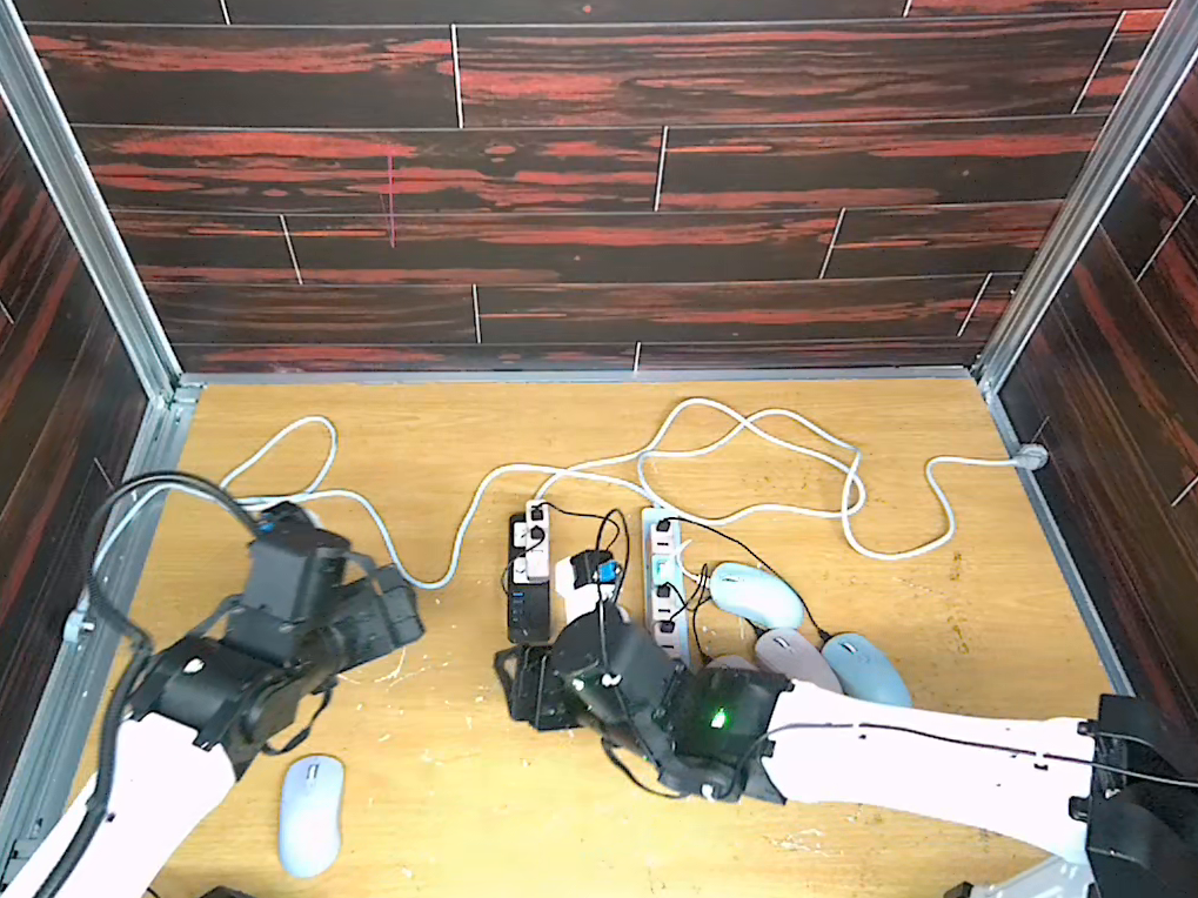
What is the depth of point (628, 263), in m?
1.09
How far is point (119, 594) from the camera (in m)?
1.03
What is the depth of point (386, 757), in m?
0.89
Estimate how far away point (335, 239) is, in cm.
106.6
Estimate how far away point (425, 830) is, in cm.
85.1
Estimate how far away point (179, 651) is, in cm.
54.0
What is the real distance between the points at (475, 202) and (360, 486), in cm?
38.3
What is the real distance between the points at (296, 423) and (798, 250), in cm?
69.6
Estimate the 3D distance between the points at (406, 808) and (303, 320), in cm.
65.1
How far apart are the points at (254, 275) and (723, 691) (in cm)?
81.9
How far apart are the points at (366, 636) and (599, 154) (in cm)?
60.1
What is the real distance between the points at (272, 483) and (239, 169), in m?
0.39
